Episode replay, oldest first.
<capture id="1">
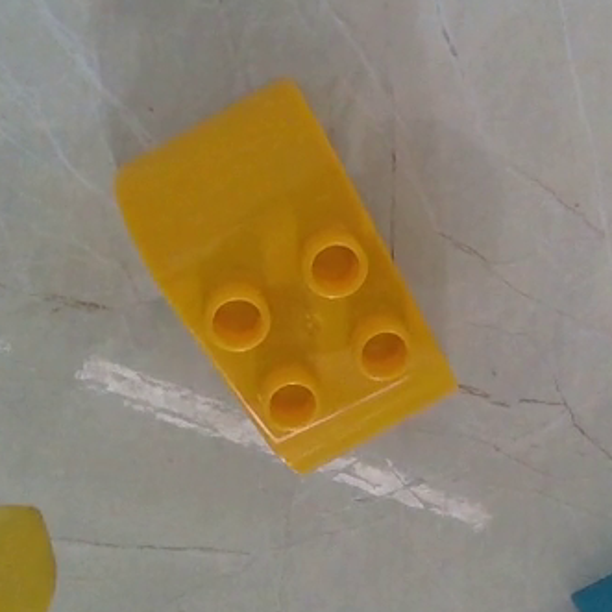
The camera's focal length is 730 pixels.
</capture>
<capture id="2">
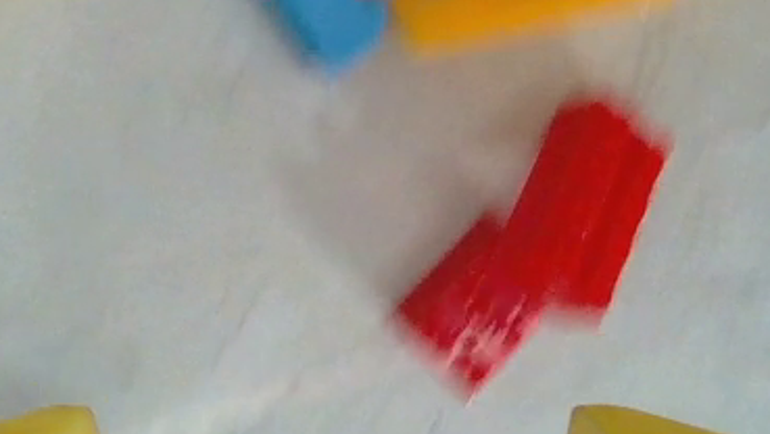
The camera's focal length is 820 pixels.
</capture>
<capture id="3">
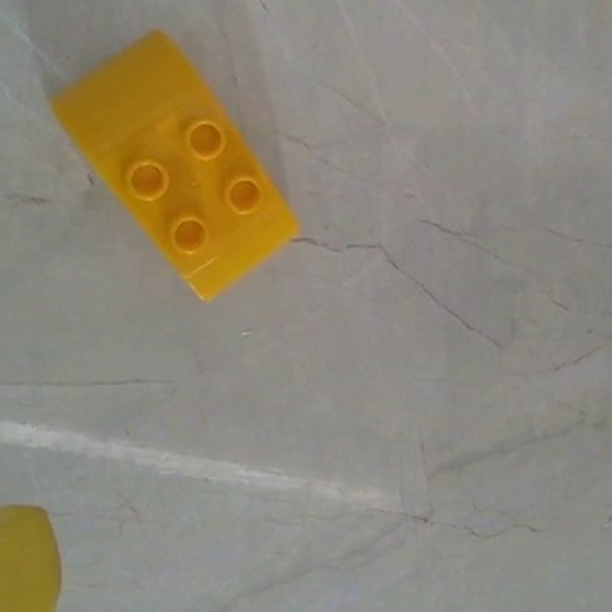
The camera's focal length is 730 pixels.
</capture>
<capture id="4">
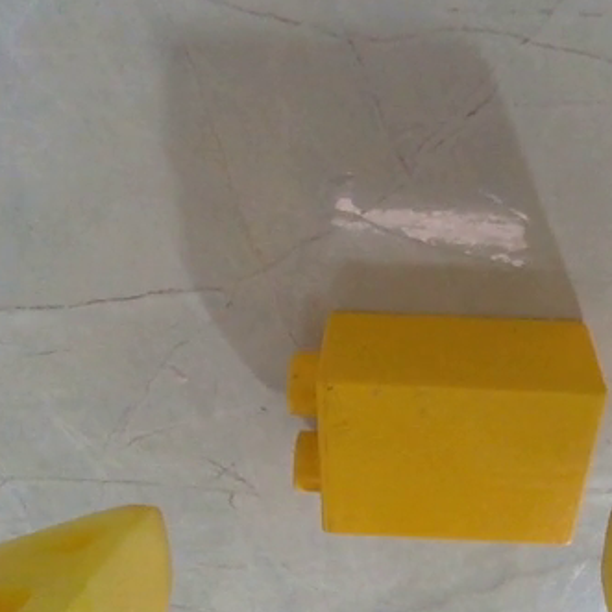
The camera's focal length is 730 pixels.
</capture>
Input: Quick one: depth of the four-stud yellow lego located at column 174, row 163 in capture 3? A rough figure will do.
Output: 17 cm.
